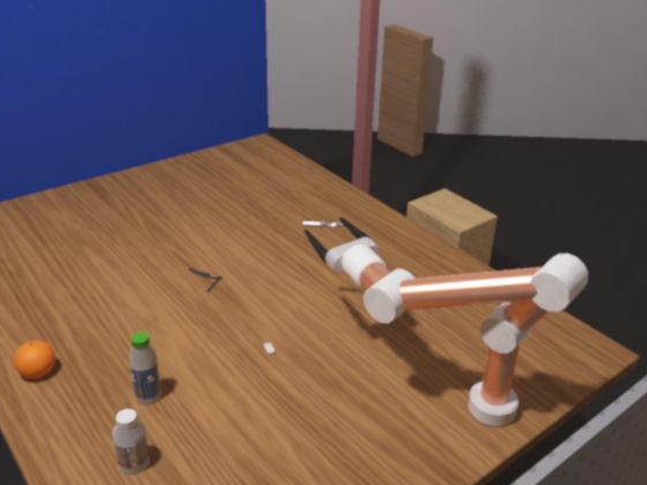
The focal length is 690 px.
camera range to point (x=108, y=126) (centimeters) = 200
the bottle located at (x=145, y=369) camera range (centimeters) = 124
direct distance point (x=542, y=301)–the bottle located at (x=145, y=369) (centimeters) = 69
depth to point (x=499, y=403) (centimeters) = 124
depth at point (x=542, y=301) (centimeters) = 107
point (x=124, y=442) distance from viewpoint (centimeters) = 112
